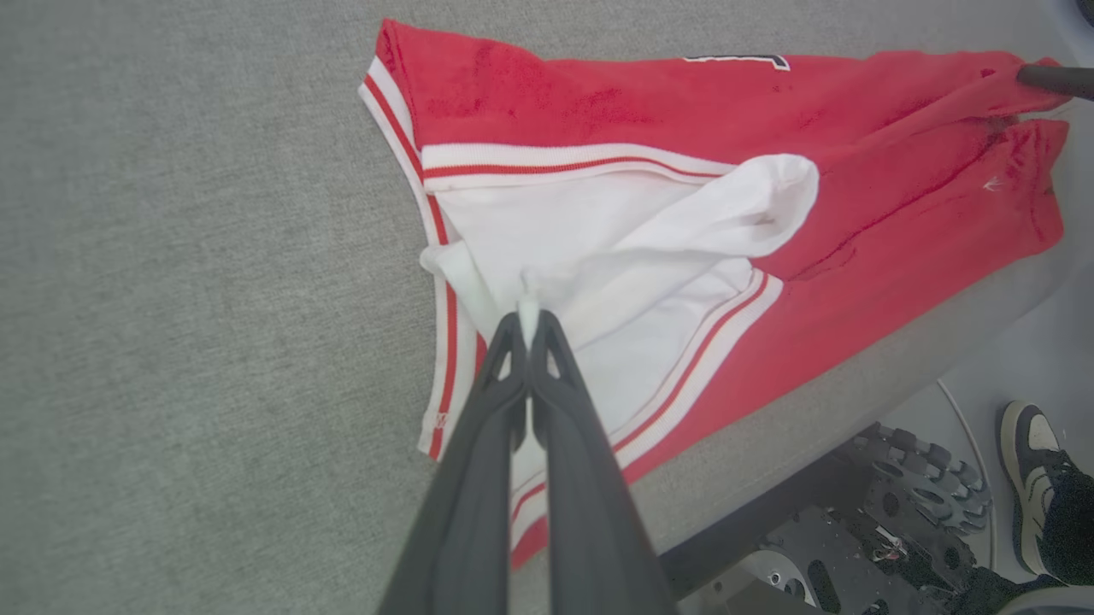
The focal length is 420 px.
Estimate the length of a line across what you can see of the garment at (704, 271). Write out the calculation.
True span ≈ 20.0 cm
Edge pixels: (696, 441), (715, 56)
Span in the image = √((715 - 696)² + (441 - 56)²) = 385 px
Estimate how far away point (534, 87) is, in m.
0.190
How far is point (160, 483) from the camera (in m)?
0.134
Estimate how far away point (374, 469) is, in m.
0.153
